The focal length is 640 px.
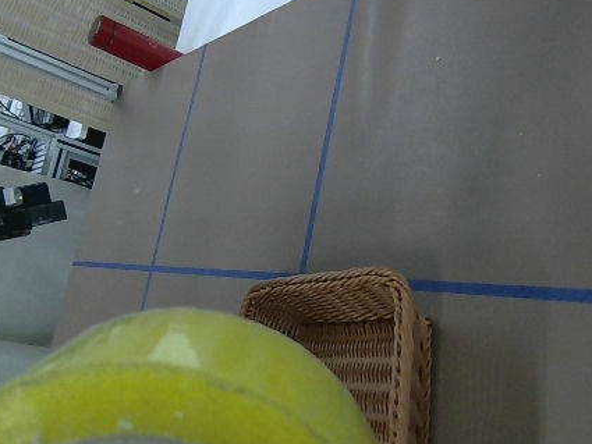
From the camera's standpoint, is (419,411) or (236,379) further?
(419,411)

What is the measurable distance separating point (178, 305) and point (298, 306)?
341 mm

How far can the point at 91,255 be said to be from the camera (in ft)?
4.262

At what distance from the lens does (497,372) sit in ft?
1.639

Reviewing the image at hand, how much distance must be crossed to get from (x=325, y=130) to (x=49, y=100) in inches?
51.55

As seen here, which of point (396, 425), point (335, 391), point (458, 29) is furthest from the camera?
point (458, 29)

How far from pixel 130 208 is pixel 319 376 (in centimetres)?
111.2

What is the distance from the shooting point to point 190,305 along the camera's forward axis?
918mm

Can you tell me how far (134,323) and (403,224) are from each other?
51.5cm

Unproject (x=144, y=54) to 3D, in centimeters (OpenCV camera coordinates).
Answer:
(-30.5, -33.6, 129.1)

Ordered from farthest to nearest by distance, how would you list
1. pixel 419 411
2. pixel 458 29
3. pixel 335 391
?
pixel 458 29 → pixel 419 411 → pixel 335 391

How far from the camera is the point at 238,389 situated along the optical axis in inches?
4.25

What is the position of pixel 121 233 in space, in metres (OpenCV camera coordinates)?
(-0.323, 0.021, 1.198)

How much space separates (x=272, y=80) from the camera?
2.955ft

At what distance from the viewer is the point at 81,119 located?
73.88 inches

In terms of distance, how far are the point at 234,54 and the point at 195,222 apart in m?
0.275

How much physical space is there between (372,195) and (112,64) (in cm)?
103.9

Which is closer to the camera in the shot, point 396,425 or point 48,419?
point 48,419

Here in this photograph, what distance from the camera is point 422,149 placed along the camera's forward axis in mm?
628

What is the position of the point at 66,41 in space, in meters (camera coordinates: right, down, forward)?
(-0.631, -0.498, 1.764)

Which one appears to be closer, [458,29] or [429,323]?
[429,323]

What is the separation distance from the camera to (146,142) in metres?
1.218

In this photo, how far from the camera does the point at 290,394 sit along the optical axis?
0.371ft
